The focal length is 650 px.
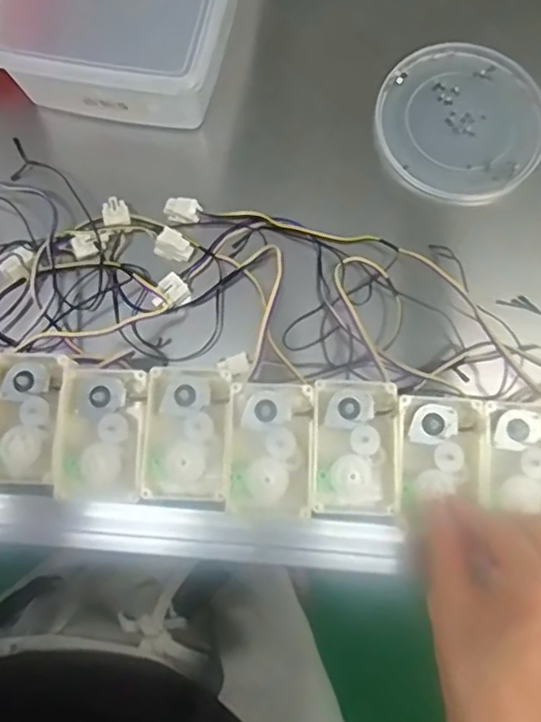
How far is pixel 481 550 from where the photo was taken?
34.1cm

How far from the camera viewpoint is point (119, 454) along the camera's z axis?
1.314 ft

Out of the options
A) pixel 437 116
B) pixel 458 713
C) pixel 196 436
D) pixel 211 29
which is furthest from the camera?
pixel 437 116

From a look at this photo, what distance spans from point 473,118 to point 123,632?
20.54 inches

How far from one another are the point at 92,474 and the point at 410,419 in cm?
19.5

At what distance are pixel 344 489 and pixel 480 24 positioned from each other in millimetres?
750

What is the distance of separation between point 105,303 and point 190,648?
0.291 m

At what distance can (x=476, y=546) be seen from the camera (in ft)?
1.134

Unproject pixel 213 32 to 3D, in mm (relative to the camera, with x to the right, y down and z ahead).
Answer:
(-48, -275, 514)

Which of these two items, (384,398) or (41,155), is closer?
(384,398)

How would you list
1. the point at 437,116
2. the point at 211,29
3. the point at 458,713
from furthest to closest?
the point at 437,116, the point at 211,29, the point at 458,713

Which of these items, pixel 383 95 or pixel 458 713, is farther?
pixel 383 95

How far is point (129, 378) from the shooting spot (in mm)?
402

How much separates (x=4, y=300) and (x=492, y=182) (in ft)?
1.492

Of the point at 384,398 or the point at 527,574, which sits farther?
the point at 384,398

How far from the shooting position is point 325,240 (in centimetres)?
56.4

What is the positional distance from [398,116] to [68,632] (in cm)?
50.7

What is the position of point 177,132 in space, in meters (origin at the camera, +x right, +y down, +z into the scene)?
(-0.090, -0.222, 0.606)

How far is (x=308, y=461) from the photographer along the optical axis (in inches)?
15.51

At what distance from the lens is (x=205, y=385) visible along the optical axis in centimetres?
41.0

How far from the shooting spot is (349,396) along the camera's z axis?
40.9 cm

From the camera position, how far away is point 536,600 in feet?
1.036

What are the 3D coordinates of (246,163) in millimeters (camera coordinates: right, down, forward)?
(-31, -256, 813)
